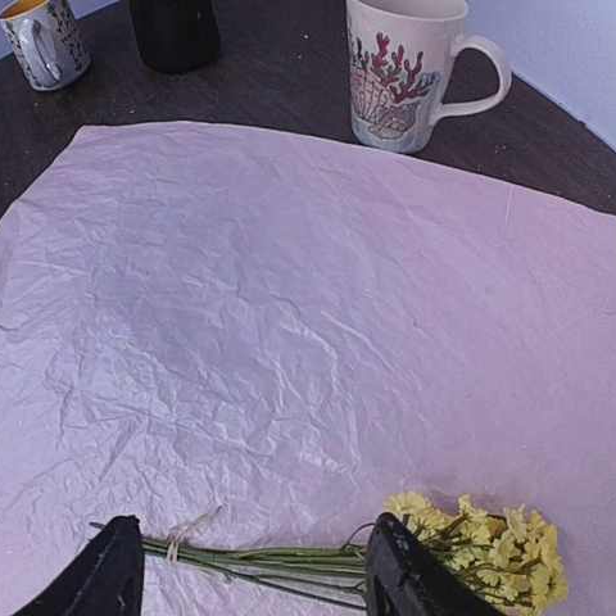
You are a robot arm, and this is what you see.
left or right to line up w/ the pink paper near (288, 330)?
right
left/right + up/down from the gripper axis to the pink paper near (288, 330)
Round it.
3 cm right and 4 cm down
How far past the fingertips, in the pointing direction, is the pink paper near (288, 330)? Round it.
about 19 cm
